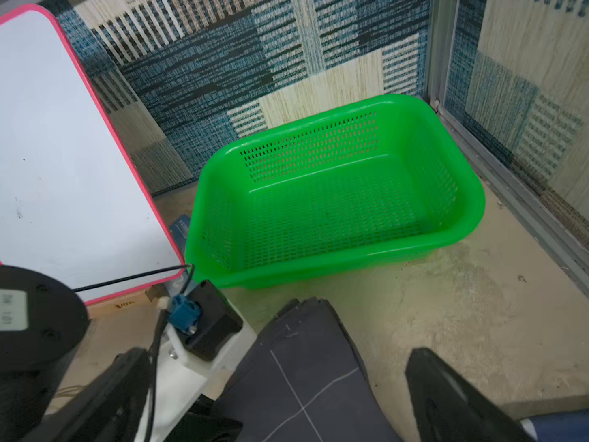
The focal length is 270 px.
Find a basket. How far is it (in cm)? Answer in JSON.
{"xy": [354, 187], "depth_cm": 48.2}
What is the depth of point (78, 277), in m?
0.43
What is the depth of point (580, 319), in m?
0.29
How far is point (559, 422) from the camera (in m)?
0.25
